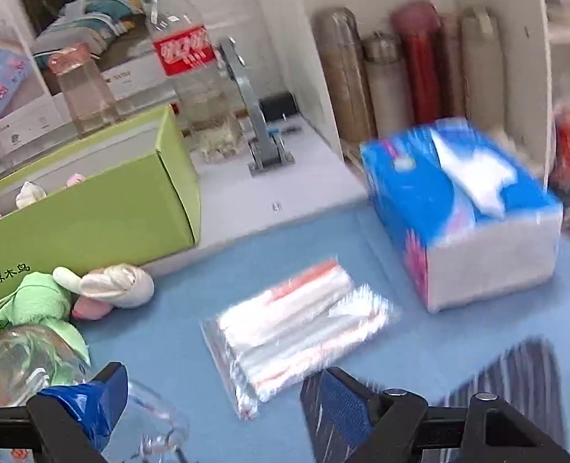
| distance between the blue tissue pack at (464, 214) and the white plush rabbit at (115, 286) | 24.0 cm |
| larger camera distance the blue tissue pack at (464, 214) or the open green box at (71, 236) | the open green box |
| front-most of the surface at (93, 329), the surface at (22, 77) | the surface at (93, 329) |
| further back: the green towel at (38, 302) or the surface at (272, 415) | the green towel at (38, 302) |
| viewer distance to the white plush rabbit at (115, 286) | 28.3 cm |
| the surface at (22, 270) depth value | 30.8 cm |
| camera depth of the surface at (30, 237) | 29.4 cm |
